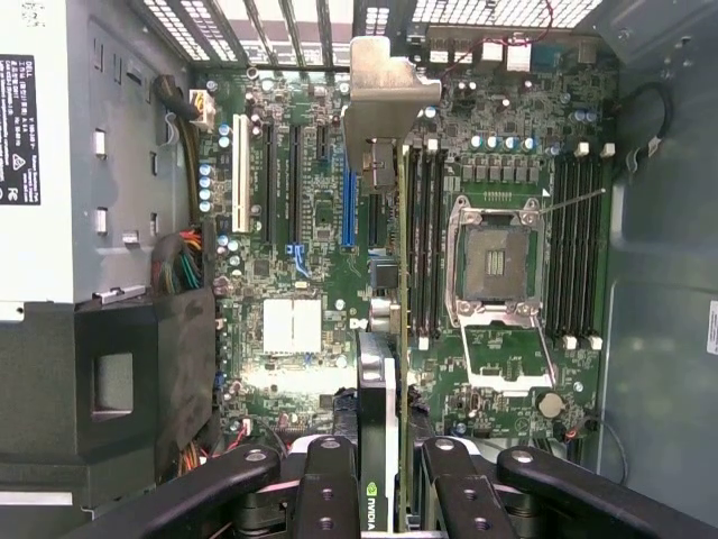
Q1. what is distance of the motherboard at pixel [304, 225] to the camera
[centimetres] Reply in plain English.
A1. 34.2 centimeters or so.

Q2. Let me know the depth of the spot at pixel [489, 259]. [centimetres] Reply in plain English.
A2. 34.6 centimeters, roughly.

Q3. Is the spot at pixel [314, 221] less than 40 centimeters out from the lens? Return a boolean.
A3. true

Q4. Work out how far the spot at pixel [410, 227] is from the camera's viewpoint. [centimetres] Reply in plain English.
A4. 34.2 centimeters, roughly.

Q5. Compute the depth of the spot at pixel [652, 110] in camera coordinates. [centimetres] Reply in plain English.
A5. About 30.1 centimeters.

